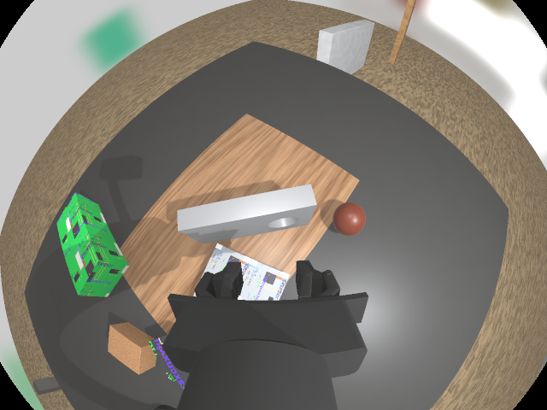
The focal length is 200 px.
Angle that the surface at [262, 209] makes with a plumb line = 90 degrees
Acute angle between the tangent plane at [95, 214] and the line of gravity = 0 degrees
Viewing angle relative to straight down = 21 degrees
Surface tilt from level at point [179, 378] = 0 degrees
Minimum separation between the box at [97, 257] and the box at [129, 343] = 3.2 inches
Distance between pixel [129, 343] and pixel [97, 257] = 6.5 inches
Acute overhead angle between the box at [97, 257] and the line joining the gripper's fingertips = 41 degrees
